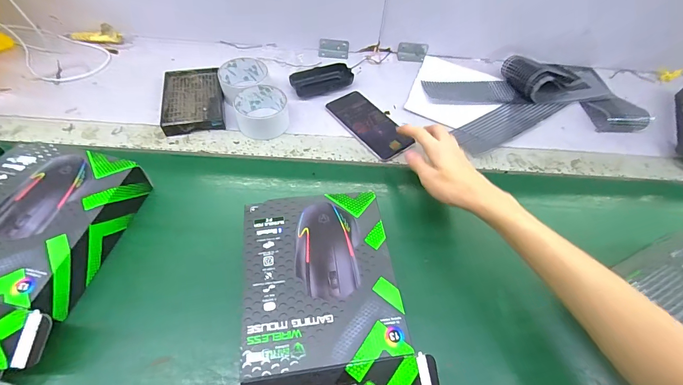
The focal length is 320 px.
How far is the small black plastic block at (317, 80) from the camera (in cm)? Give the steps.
Edge pixels: (293, 88), (352, 72)
True span across the line of sight ≈ 11.1 cm
Span in pixels = √((352 − 293)² + (88 − 72)²) = 61 px
Distance from the camera = focal length × true span ÷ span in pixels = 320 × 11.1 ÷ 61 = 58.2 cm
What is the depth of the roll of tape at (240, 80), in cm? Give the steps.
Edge pixels: (222, 91), (266, 65)
True span across the line of sight ≈ 8.9 cm
Span in pixels = √((266 − 222)² + (91 − 65)²) = 51 px
Distance from the camera = focal length × true span ÷ span in pixels = 320 × 8.9 ÷ 51 = 55.8 cm
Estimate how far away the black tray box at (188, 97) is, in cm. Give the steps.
Edge pixels: (188, 69), (188, 133)
True span across the line of sight ≈ 10.7 cm
Span in pixels = 133 − 69 = 64 px
Distance from the camera = focal length × true span ÷ span in pixels = 320 × 10.7 ÷ 64 = 53.5 cm
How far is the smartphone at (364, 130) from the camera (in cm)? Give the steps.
Edge pixels: (338, 98), (401, 152)
True span across the line of sight ≈ 13.9 cm
Span in pixels = √((401 − 338)² + (152 − 98)²) = 83 px
Distance from the camera = focal length × true span ÷ span in pixels = 320 × 13.9 ÷ 83 = 53.6 cm
